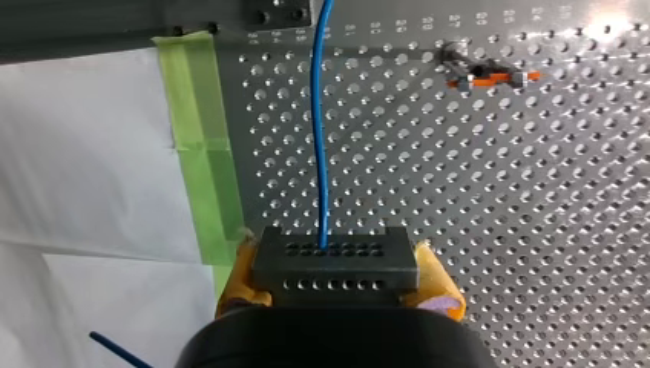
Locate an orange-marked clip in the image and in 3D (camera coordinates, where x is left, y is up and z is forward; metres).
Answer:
(494, 77), at (-0.078, 0.056, 0.216)

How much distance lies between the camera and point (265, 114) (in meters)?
0.40

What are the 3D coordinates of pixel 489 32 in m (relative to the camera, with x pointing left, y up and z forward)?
(-0.124, 0.125, 0.354)

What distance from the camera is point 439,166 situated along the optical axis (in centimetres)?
39.9

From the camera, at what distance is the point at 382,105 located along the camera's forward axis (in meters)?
0.38

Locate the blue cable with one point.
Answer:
(319, 131)

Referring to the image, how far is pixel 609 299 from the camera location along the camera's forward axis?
0.42 meters

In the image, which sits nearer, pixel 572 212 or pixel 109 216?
pixel 572 212

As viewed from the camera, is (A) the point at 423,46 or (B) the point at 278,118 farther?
(B) the point at 278,118

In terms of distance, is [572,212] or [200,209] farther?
[200,209]

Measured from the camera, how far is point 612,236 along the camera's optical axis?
39.6 centimetres

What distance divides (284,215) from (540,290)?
0.24 m

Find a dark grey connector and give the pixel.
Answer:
(333, 258)

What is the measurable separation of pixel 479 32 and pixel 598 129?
12.3 cm

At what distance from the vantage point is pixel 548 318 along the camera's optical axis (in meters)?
0.43

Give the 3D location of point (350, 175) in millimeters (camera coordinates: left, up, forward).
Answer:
(-21, 19, 408)

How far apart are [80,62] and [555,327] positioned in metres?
0.49

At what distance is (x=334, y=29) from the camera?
36.8 centimetres

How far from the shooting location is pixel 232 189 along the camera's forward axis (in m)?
0.43

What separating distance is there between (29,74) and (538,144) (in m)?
0.45
